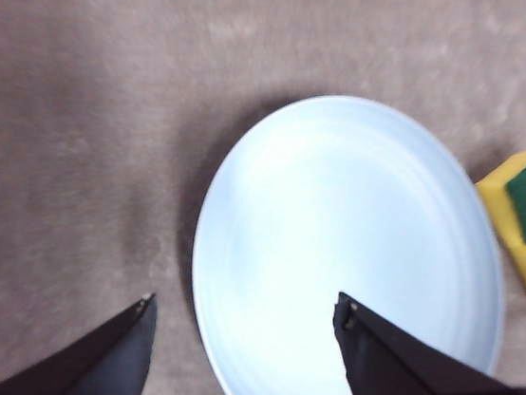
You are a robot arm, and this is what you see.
If the sponge near 491,187 were pushed a little toward the left edge of the frame, would it get farther from the centre?
=> No
Suppose the picture is rotated 360 degrees. Which side of the gripper would the sponge near 491,187 then be on, right or left?
=> Right
